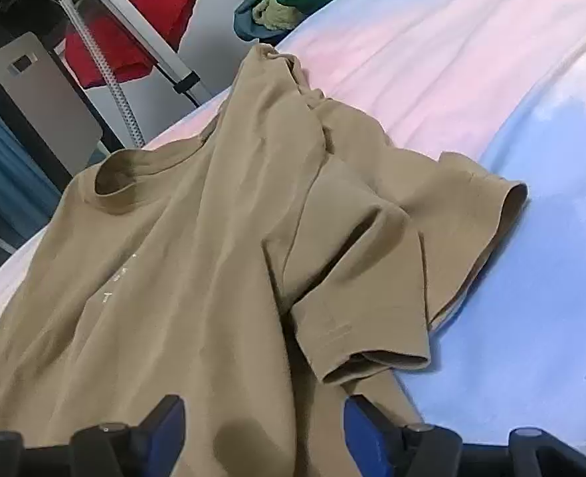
If I'm looking through this camera, how far away is the spot at (248, 299), in cm? Just the number.

21.6

From the camera's viewpoint, is the spot at (375, 129) closer in than the spot at (445, 338)? Yes or no?

no

Compare the depth of the spot at (339, 159) and the spot at (331, 241). Which is farther?

spot at (339, 159)

